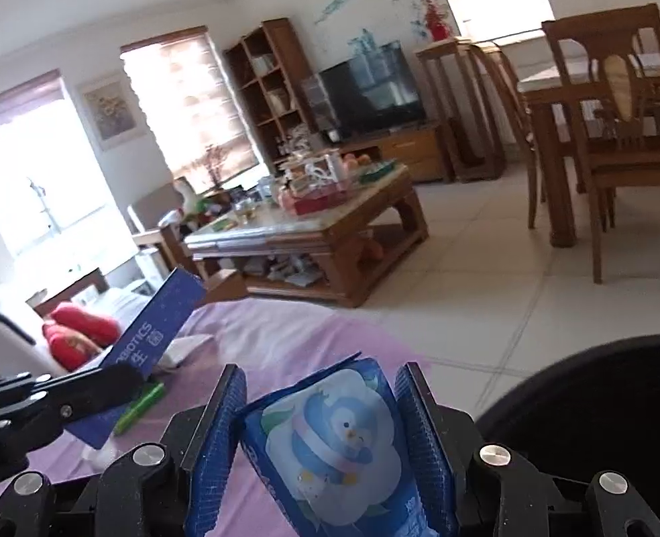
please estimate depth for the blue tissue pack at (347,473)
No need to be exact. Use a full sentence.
The camera is separated from the blue tissue pack at (347,473) by 10 cm.
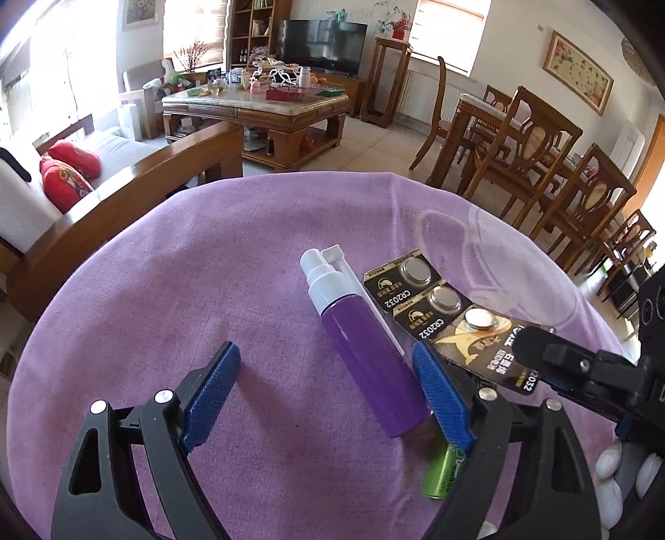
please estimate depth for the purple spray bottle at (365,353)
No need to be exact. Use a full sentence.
The camera is separated from the purple spray bottle at (365,353) by 12 cm.
